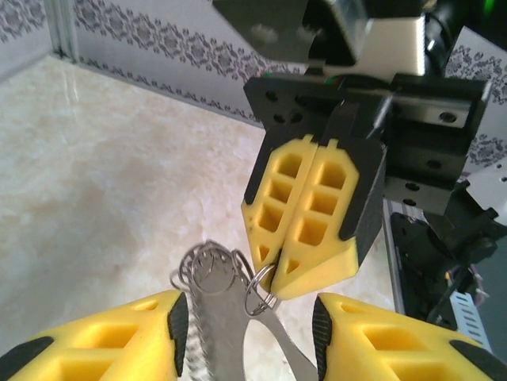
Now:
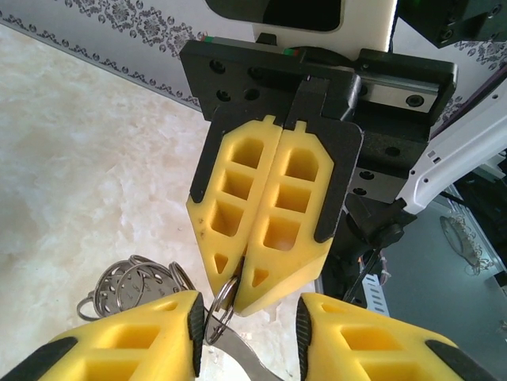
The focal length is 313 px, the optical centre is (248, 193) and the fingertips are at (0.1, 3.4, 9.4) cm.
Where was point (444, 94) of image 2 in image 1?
[476, 109]
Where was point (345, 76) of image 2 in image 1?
[374, 100]
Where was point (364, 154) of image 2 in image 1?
[407, 167]
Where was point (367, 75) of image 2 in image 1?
[401, 96]
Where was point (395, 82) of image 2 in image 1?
[428, 101]
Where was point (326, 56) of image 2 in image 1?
[364, 82]
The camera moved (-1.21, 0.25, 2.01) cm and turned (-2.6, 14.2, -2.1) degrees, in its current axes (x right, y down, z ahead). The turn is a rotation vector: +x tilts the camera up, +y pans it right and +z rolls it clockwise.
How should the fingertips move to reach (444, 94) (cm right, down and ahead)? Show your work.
Match in image 1: (476, 109)
Lens distortion: small
With the camera's turn undone = (476, 109) rotated by (2.6, -14.2, 2.1) degrees = (378, 112)
Shift in x = 378 - 444 = -66 px
Pixels from centre = 378 - 248 = 130 px
Depth = (focal length · move right - pixels from centre · move ahead) / shift = (313 · (-1.21) - 130 · 2.01) / (-66) = (-378.73 - 261.3) / (-66) = -640.03 / (-66) = 9.7 cm
Right of the camera = (x - centre x) · depth / focal length = (444 - 248) · 9.7 / 313 = 6.1 cm
Down from the camera = (y - centre y) · depth / focal length = (94 - 193) · 9.7 / 313 = -3.1 cm
Offset = (right, down, depth) - fingertips = (6.1, -3.1, 9.7) - (0.1, 3.4, 9.4) = (6.0, -6.5, 0.3) cm
Between the fingers? no
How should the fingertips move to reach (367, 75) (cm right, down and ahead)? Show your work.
Match in image 1: (401, 96)
Lens distortion: small
With the camera's turn undone = (401, 96) rotated by (2.6, -14.2, 2.1) degrees = (318, 93)
Shift in x = 318 - 367 = -49 px
Pixels from centre = 318 - 248 = 70 px
Depth = (focal length · move right - pixels from centre · move ahead) / shift = (313 · (-1.21) - 70 · 2.01) / (-49) = (-378.73 - 140.7) / (-49) = -519.43 / (-49) = 10.6 cm
Right of the camera = (x - centre x) · depth / focal length = (367 - 248) · 10.6 / 313 = 4.0 cm
Down from the camera = (y - centre y) · depth / focal length = (75 - 193) · 10.6 / 313 = -4.0 cm
Offset = (right, down, depth) - fingertips = (4.0, -4.0, 10.6) - (0.1, 3.4, 9.4) = (3.9, -7.4, 1.2) cm
Between the fingers? no
